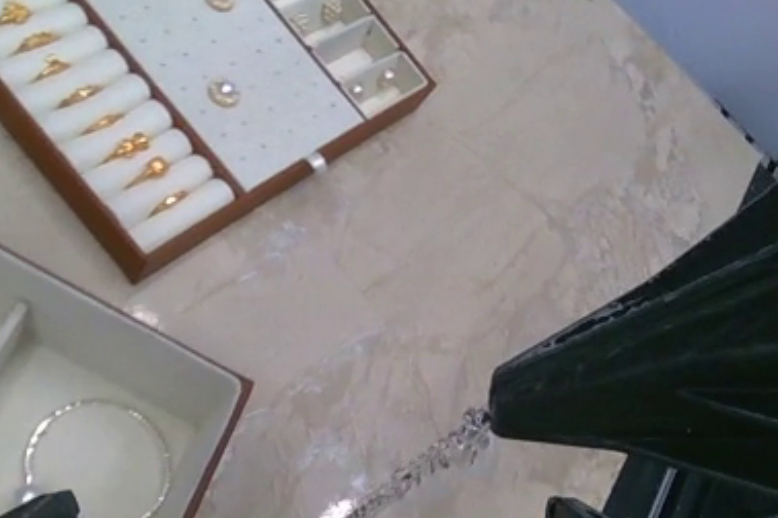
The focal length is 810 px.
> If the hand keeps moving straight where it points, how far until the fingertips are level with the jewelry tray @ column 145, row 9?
30.7 centimetres
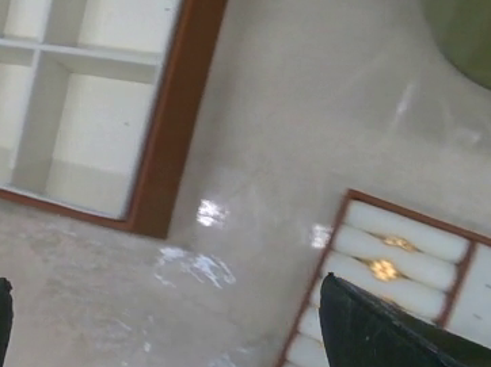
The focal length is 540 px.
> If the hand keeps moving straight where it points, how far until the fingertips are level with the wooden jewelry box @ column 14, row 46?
19.2 centimetres
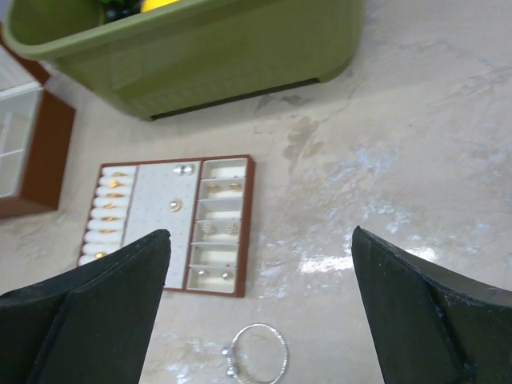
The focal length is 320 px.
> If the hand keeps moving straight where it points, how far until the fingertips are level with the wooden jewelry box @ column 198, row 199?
14.6 centimetres
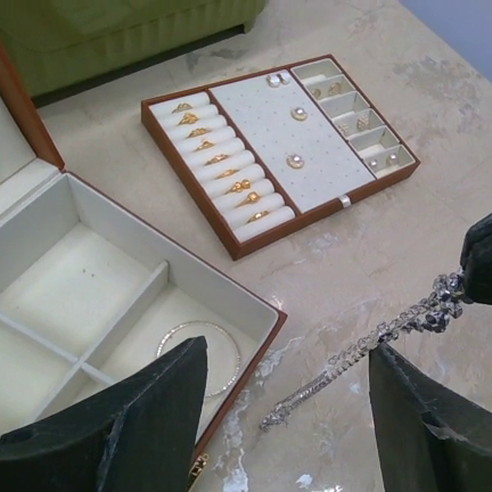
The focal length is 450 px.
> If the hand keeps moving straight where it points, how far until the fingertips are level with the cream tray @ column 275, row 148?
26.3 centimetres
